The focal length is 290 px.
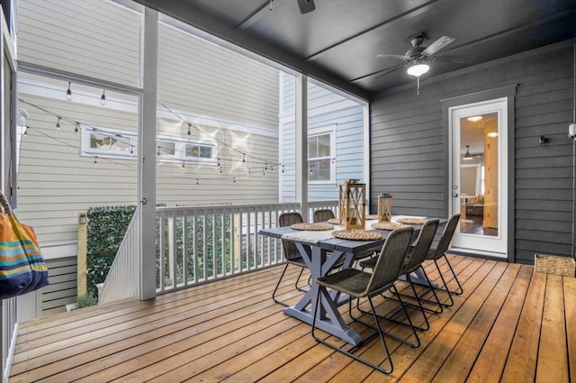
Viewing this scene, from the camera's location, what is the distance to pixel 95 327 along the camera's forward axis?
7.67 ft

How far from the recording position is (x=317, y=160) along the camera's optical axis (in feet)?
21.6

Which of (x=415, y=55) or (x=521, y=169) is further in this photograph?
(x=521, y=169)

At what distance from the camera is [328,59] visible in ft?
14.3

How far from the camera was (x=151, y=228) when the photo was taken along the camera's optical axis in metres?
2.88

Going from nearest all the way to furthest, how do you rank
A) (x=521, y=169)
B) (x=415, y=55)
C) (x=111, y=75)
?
(x=111, y=75) < (x=415, y=55) < (x=521, y=169)

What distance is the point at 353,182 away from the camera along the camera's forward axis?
266 cm

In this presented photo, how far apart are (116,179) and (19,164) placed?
925 mm

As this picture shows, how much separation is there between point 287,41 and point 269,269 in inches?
119

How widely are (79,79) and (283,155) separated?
4691 mm

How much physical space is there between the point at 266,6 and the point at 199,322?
309cm

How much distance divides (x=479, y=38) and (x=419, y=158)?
6.63 ft

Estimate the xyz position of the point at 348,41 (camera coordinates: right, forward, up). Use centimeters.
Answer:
(79, 381, 194)

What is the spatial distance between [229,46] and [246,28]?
11.3 inches

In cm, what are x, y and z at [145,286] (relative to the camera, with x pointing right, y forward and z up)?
(-139, 287, -92)

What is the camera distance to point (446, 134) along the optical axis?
493cm

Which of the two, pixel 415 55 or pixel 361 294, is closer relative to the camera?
pixel 361 294

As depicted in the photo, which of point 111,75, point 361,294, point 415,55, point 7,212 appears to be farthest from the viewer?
point 415,55

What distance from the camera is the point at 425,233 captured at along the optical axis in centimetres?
233

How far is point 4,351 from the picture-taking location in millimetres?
1658

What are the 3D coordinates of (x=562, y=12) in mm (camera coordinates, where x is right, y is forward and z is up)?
(2976, 3203, 1945)

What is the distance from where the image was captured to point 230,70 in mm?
5219

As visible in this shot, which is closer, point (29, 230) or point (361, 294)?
point (29, 230)
